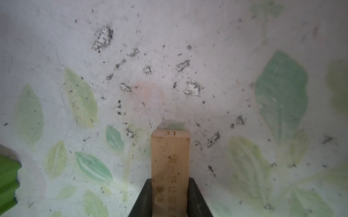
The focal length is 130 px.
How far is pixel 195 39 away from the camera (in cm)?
8.2

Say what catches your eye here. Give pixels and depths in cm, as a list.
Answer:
- tan block [170,154]: 7.8 cm

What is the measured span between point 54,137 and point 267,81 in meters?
0.164

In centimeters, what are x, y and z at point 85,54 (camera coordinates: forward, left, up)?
(8.9, 6.3, 3.6)

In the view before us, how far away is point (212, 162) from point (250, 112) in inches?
1.62

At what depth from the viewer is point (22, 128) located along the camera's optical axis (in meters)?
0.103

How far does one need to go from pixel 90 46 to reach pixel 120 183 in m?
0.101

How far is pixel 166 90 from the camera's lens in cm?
8.8

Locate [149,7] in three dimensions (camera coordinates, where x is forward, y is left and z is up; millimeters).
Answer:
(82, 16, 60)

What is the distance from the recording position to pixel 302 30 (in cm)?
7.7

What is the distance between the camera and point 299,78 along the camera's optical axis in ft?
0.262

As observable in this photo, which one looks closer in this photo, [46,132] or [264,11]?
[264,11]

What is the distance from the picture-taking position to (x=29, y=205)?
11.5cm

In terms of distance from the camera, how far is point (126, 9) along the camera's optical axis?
0.273 feet

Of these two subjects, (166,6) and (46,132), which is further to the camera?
(46,132)

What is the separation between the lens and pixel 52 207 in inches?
4.42

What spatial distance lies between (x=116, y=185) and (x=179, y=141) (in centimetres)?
7.1
